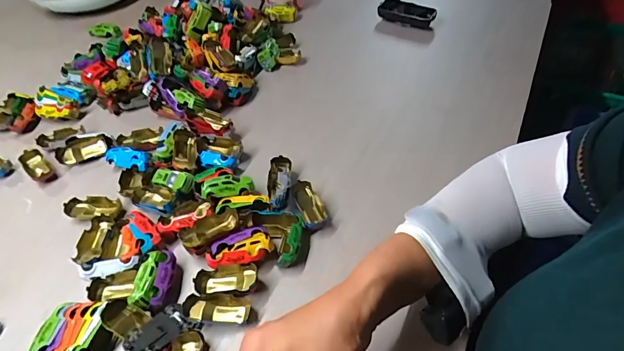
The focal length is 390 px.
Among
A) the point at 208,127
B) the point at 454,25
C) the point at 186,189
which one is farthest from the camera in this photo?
the point at 454,25

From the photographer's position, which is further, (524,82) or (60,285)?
(524,82)

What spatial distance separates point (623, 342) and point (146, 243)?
0.42 m

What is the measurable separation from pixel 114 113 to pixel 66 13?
35.9 cm

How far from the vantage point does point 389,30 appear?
713 mm

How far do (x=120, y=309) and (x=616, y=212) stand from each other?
42.7cm

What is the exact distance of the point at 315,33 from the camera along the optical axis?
2.450 feet

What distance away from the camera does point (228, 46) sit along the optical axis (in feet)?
2.20

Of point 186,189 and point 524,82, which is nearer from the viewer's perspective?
point 186,189

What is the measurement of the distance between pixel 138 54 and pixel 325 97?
31.9 cm

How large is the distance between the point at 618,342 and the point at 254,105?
21.73 inches

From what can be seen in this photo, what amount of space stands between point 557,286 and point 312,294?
24.4 cm

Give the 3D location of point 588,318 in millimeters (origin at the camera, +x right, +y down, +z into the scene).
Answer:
(152, 79, 210)

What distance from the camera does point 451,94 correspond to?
74.2 centimetres

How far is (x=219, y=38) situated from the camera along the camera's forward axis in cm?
67.2

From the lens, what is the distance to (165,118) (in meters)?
0.62

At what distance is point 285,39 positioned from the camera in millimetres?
710

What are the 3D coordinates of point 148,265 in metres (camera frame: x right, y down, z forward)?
(-0.172, 0.096, 0.421)

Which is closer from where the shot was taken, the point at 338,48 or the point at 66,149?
the point at 66,149

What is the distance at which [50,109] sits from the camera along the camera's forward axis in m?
0.62

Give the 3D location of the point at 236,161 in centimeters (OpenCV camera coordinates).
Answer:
(-10.2, -1.9, 53.4)

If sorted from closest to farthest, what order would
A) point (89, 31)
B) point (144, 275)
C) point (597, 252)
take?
point (597, 252)
point (144, 275)
point (89, 31)

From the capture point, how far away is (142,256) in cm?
43.6
